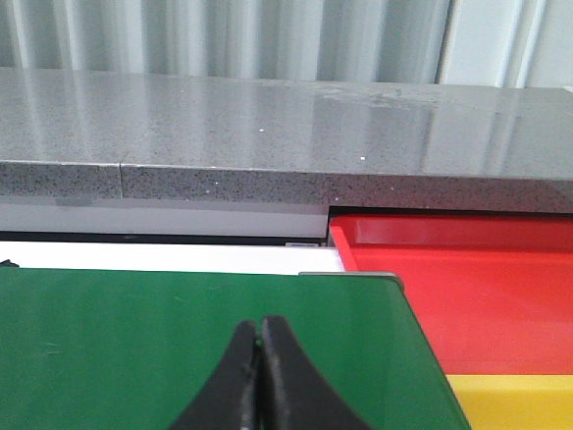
<question>does the yellow tray @ column 524, row 412 fall within 100 millimeters of gripper tips
(yes/no)
It may not be in the frame, in which case answer "n/a".</question>
<answer>no</answer>
<question>Give a pixel on the red tray, and its distance along the optical axis in millimetres. It may not be in the frame, in which case answer "n/a".</question>
<answer>column 454, row 284, 480 millimeters</answer>
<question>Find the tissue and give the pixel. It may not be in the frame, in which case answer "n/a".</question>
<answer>n/a</answer>
